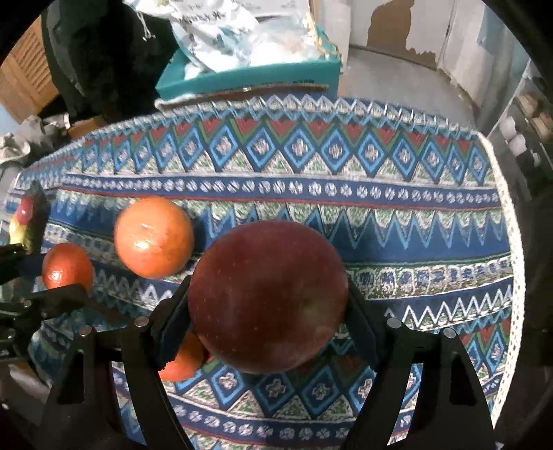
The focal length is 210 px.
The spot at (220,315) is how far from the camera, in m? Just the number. 0.078
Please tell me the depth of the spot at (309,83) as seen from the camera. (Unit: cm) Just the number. 32.3
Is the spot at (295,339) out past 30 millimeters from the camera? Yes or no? Yes
